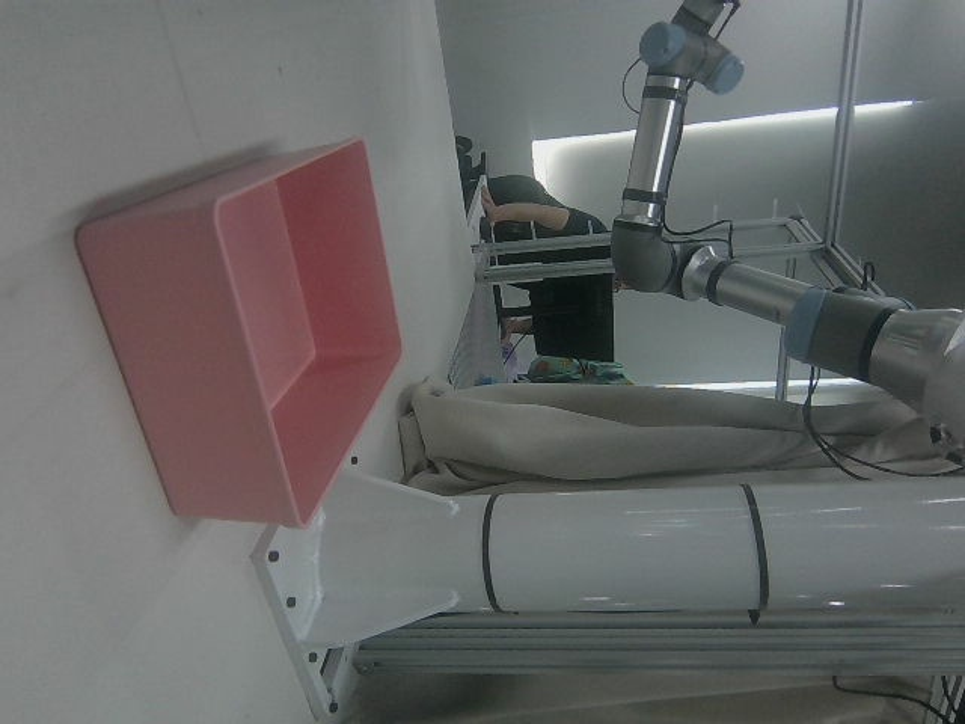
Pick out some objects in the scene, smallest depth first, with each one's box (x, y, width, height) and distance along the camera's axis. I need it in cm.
1. pink plastic box: [77, 140, 324, 386], 64.5 cm
2. aluminum frame: [356, 611, 609, 65], 76.7 cm
3. beige cloth: [350, 380, 598, 344], 105.4 cm
4. aluminum frame: [473, 217, 353, 67], 182.1 cm

